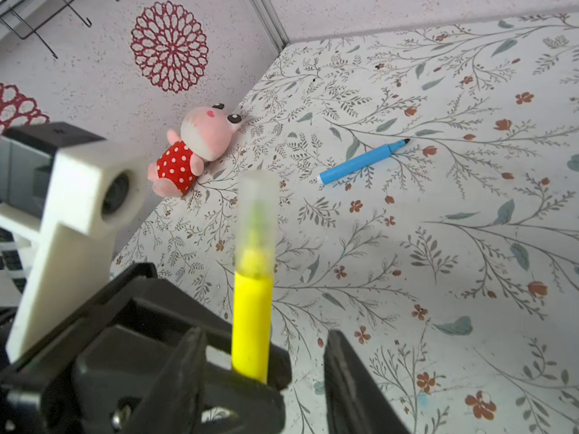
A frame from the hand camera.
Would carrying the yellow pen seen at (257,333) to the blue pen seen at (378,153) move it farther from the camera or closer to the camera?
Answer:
Farther
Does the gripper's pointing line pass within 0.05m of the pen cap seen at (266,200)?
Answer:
Yes
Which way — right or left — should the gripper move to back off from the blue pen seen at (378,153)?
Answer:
Left
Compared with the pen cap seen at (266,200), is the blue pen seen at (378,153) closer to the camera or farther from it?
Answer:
Farther
